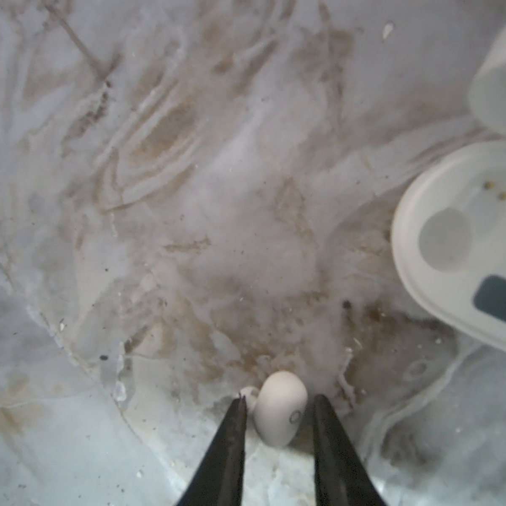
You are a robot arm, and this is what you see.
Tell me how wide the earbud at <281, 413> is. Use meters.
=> 0.020 m
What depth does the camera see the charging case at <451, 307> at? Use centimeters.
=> 6.7 cm
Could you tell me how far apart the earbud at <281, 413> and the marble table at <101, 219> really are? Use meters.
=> 0.092 m
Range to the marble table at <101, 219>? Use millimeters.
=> 108 mm
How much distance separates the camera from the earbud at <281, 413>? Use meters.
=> 0.091 m
